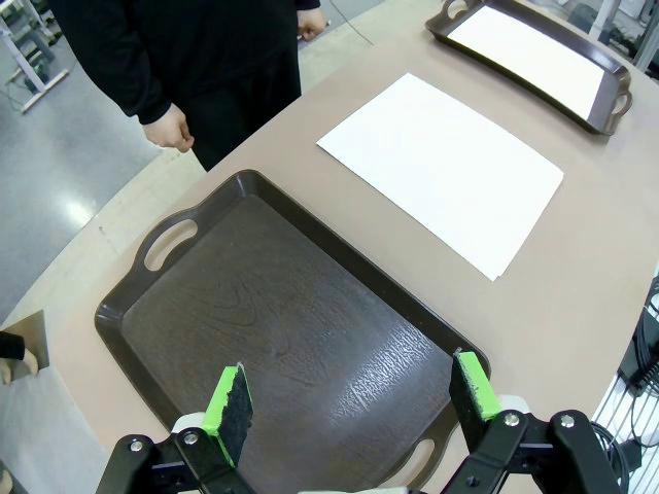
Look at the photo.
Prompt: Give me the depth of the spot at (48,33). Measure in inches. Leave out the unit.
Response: 93.7

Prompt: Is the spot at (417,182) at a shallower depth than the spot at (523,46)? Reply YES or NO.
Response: YES

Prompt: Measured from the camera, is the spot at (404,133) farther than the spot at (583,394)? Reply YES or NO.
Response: YES

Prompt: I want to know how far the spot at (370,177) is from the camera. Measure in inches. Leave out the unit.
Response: 18.9

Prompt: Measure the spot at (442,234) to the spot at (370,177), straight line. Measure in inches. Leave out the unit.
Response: 4.7

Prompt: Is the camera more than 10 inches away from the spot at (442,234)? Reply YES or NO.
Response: YES

